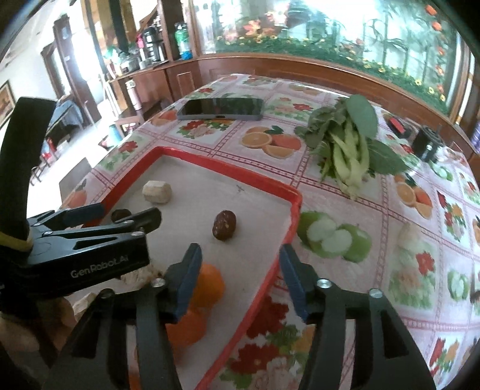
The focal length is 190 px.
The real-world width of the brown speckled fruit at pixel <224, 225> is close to two centimetres.
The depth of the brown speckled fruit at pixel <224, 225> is sixteen centimetres.
